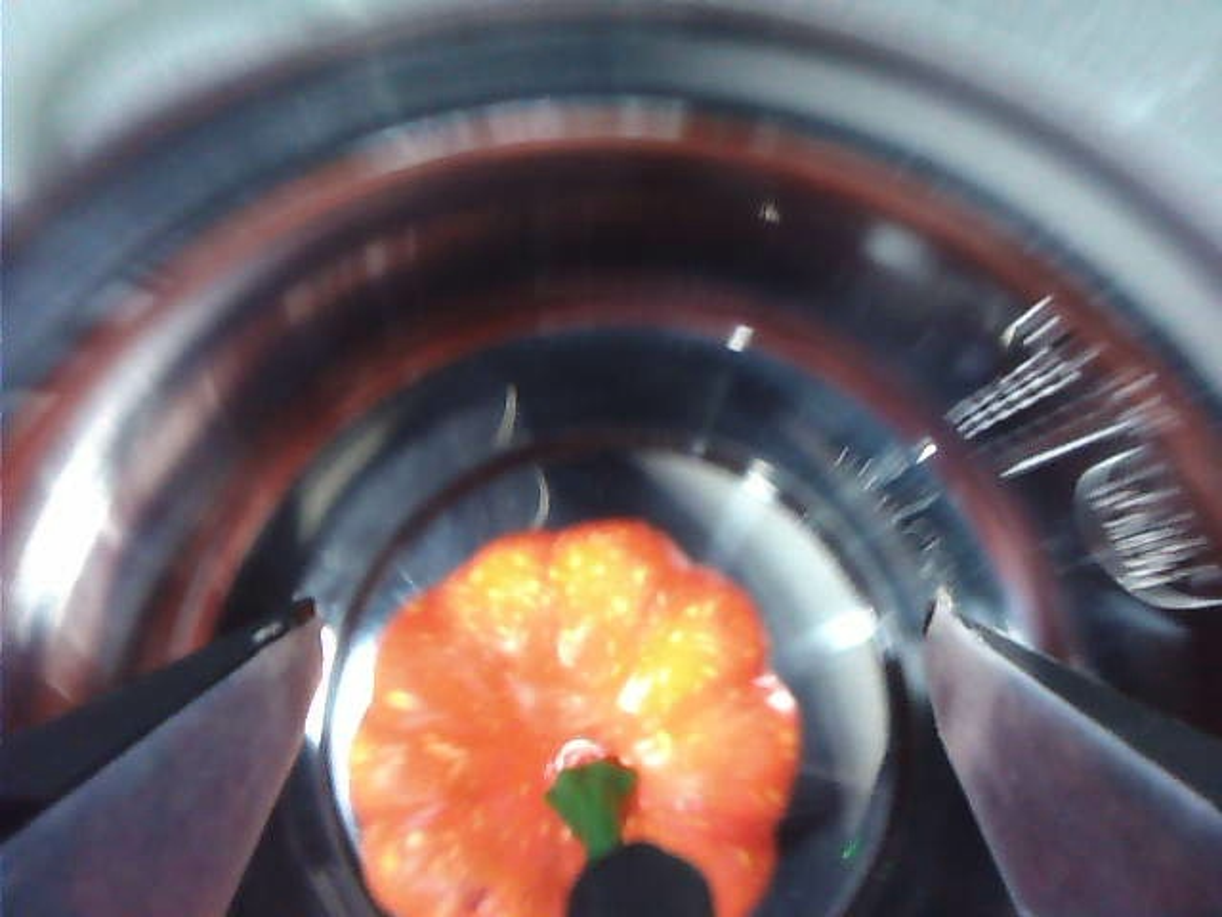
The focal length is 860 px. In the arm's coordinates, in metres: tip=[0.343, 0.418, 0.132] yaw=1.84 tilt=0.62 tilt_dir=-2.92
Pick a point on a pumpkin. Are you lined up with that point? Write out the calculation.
Pumpkin: at (575, 719)
Spot straight below the gripper: (623, 624)
Offset right in the image ≈ -0.007 m
Offset up in the image ≈ -0.015 m
Image right, in the arm's axes = (cos(yaw), sin(yaw)) = (cos(1.84), sin(1.84)) = (-0.266, 0.964)
Image up, in the arm's axes = (-sin(yaw), cos(yaw)) = (-0.964, -0.266)
Move = offset right × image right + offset up × image up = -0.007 × (-0.266, 0.964) + (-0.015) × (-0.964, -0.266) = (0.016, -0.003) m
Target = tip + move = (0.343, 0.418) + (0.016, -0.003) = (0.359, 0.415) m
Length of the move = √(0.016² + (-0.003)²) = 0.016 m
Lined up (within 0.02 m)? 0.016 < 0.02, so yes
